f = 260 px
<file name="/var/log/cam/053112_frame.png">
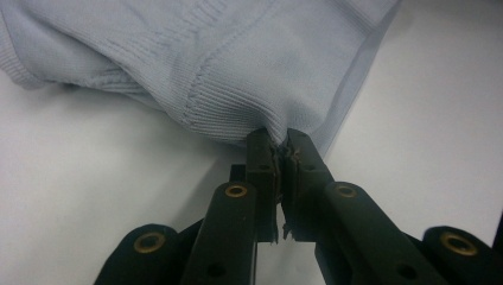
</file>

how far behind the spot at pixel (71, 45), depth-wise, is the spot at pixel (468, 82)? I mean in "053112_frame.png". The spot at pixel (468, 82) is farther by 50 mm.
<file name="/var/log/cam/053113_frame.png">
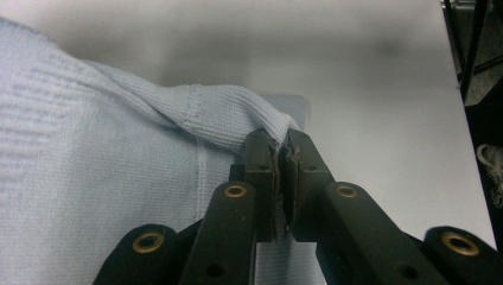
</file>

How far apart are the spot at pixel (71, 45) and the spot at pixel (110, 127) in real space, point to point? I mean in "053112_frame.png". Roughly 43 mm.
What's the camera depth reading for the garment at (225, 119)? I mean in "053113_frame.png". The camera is 131 mm from the garment at (225, 119).
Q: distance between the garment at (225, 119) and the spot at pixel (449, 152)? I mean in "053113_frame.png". ~139 mm
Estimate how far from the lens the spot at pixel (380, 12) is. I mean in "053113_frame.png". 199 mm, roughly.
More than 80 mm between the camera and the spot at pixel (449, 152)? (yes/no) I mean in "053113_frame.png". yes
